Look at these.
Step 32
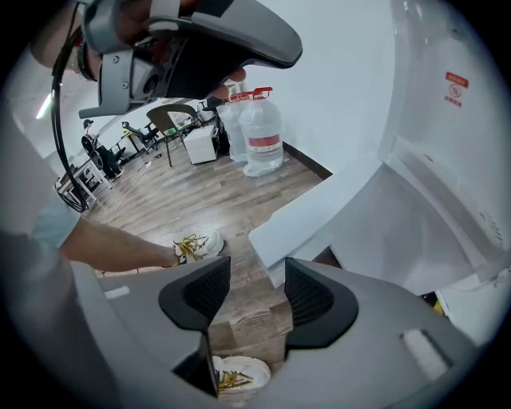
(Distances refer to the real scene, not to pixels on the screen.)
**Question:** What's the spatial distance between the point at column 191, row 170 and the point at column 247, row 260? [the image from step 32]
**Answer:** 100.7 centimeters

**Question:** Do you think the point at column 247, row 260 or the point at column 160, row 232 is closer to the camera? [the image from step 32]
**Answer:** the point at column 247, row 260

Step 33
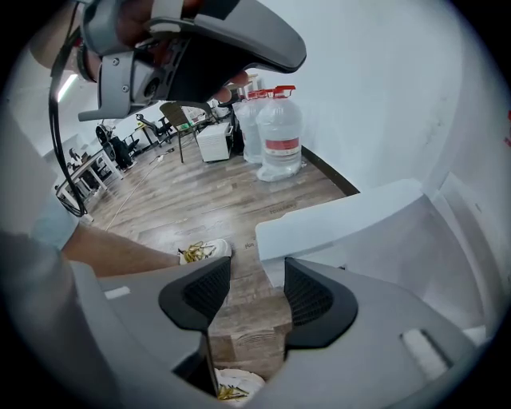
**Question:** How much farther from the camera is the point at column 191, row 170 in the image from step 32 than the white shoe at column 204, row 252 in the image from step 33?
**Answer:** 66.3 centimeters

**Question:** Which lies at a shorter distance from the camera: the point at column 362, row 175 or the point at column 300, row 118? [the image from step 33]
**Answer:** the point at column 362, row 175

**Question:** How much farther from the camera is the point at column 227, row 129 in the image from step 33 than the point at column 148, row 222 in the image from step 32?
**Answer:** 31.2 centimeters

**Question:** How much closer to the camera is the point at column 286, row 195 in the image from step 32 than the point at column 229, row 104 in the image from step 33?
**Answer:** 181.9 centimeters

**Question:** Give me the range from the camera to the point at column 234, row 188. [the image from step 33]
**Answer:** 77.3 centimeters

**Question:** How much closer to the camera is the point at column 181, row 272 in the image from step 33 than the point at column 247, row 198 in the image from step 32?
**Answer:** 61.1 centimeters

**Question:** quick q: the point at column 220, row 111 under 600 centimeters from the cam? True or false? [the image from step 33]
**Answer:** true

